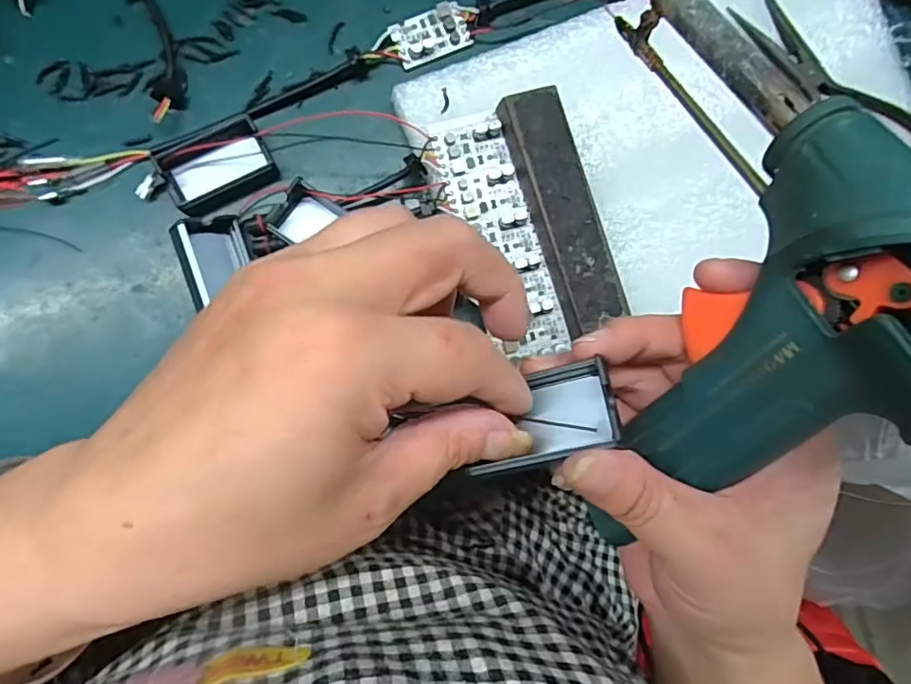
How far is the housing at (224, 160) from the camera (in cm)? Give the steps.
Edge pixels: (168, 191), (264, 144)
True size ≈ 5.3 cm
Size in pixels = √((264 - 168)² + (191 - 144)²) = 107 px
Focal length ≈ 560 px
Distance from the camera = focal length · true size / size in pixels = 560 · 5.3 / 107 = 27.7 cm
